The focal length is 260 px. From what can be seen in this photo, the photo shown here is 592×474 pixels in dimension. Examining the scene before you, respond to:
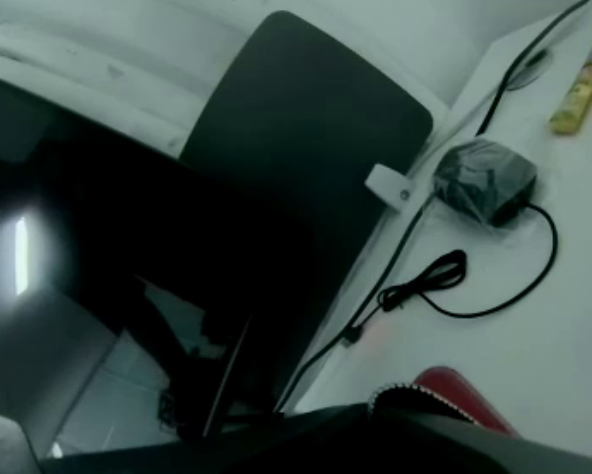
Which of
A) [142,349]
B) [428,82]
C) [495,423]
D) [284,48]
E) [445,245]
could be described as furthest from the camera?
[428,82]

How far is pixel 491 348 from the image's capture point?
0.110m

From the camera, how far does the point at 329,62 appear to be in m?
0.276

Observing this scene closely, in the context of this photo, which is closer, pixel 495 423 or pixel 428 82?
pixel 495 423

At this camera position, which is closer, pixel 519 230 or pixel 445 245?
pixel 519 230

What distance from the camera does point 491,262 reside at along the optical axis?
14.0 centimetres

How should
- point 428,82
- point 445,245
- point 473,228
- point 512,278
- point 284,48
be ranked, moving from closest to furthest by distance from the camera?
point 512,278 < point 473,228 < point 445,245 < point 284,48 < point 428,82

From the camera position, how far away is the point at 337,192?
12.11 inches

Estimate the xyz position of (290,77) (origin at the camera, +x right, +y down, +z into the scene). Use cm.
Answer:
(-1.4, -17.5, 27.9)

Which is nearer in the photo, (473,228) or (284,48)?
(473,228)

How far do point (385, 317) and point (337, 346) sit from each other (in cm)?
9.3

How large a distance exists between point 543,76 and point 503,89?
0.045 metres

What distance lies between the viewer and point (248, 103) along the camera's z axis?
28.3cm

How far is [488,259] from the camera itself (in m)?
0.144

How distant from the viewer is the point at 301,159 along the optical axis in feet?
0.977

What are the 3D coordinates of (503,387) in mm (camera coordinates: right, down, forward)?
(105, 78, 90)

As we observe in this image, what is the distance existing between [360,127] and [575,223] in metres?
0.246

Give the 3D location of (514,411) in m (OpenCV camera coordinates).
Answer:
(0.103, 0.085, 0.078)

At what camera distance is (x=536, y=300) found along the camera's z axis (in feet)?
0.318

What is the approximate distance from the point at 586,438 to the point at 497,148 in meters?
0.186

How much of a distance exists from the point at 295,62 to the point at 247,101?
0.221 feet

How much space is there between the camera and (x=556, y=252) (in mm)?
96

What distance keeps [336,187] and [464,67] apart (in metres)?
0.312
